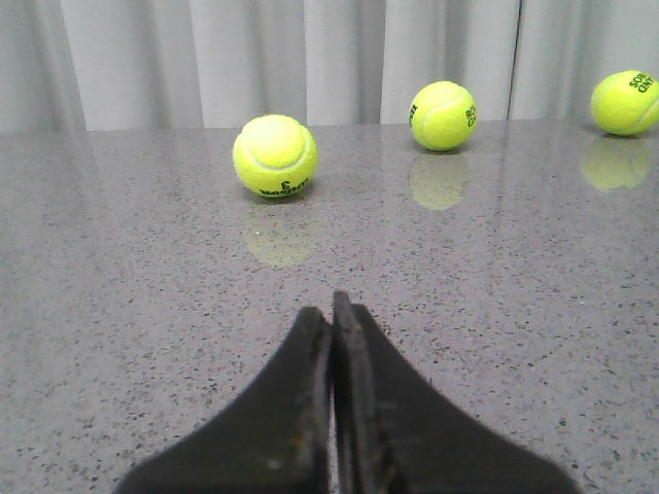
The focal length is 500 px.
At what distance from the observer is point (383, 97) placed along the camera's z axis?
63.8 centimetres

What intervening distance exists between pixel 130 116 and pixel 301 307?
0.506 metres

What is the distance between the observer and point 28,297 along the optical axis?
30.7cm

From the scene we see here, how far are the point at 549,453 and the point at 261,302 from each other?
162 mm

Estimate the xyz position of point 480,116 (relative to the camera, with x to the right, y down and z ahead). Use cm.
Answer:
(19.2, -13.8, 64.9)

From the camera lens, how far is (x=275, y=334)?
259 mm

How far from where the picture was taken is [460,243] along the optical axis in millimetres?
342

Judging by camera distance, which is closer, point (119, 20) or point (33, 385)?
point (33, 385)

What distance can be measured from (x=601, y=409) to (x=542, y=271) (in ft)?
0.363

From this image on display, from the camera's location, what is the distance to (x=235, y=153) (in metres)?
0.419

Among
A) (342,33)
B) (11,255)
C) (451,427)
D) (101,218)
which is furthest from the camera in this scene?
(342,33)

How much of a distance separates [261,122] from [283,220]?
85mm

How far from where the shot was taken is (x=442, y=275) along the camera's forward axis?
305 millimetres

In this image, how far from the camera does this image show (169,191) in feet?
1.528

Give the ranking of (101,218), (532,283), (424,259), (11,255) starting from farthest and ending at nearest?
1. (101,218)
2. (11,255)
3. (424,259)
4. (532,283)

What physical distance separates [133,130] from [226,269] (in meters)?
0.440

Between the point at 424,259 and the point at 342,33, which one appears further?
the point at 342,33

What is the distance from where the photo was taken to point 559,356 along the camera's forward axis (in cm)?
23.3

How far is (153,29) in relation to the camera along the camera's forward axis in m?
0.638

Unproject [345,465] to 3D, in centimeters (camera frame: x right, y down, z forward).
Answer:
(0.3, 4.7, 9.8)

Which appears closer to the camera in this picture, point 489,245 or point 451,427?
point 451,427

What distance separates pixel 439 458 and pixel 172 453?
3.2cm

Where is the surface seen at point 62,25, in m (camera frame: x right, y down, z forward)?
(-0.333, -0.247, 0.632)
